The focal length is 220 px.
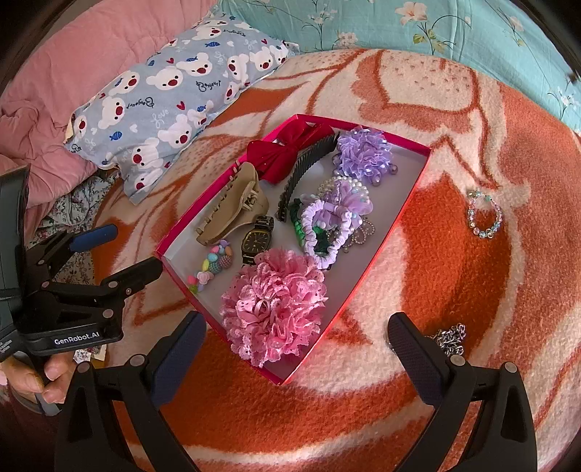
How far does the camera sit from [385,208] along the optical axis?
0.704 feet

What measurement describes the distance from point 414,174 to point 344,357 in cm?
20.6

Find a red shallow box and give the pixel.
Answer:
(385, 232)

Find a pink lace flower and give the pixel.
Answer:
(276, 312)

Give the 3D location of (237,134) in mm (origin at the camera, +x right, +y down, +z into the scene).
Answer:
(-107, -213, 367)

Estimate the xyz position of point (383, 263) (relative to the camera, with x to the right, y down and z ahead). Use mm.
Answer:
(82, 13, 195)

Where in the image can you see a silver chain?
(452, 340)

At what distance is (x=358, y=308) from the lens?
181 mm

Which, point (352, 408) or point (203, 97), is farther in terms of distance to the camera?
point (203, 97)

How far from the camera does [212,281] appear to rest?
22.3cm

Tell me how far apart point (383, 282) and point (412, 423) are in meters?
0.130

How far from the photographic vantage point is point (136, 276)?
0.128 metres

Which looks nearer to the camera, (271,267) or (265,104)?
(271,267)

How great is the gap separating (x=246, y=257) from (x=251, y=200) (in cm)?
6.3

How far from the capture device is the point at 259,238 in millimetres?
223

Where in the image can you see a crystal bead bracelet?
[485, 214]

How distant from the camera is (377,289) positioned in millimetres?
186

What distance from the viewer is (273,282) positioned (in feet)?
0.518

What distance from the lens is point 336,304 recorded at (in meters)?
0.181

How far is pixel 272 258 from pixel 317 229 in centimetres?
5.1

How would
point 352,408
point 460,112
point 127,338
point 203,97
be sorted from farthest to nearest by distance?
point 203,97 > point 460,112 > point 127,338 > point 352,408
